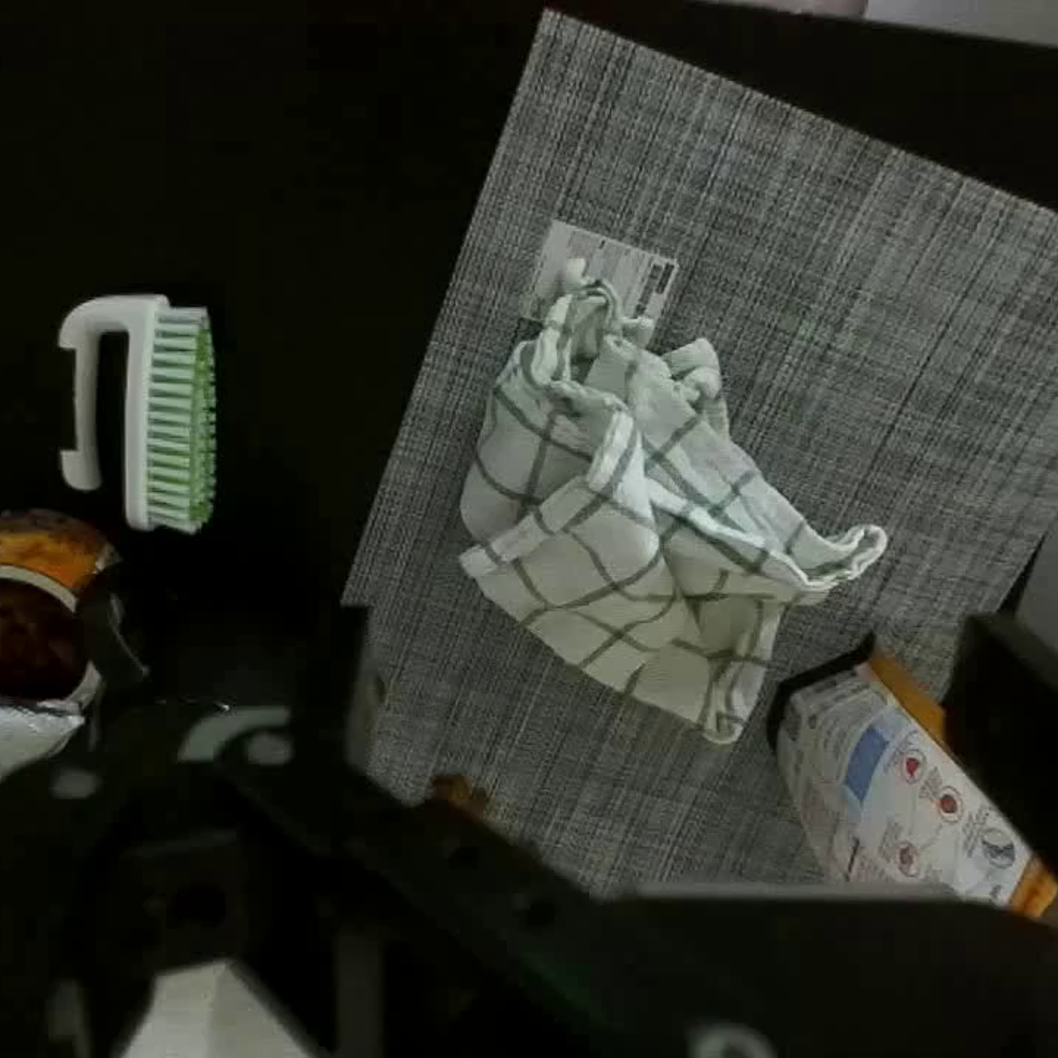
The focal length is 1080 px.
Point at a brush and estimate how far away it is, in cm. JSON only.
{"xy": [178, 419], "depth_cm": 46.5}
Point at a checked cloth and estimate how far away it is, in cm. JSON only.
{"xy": [639, 500], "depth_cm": 43.2}
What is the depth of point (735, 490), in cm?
45.2
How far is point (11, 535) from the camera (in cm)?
48.4
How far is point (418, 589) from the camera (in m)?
0.542
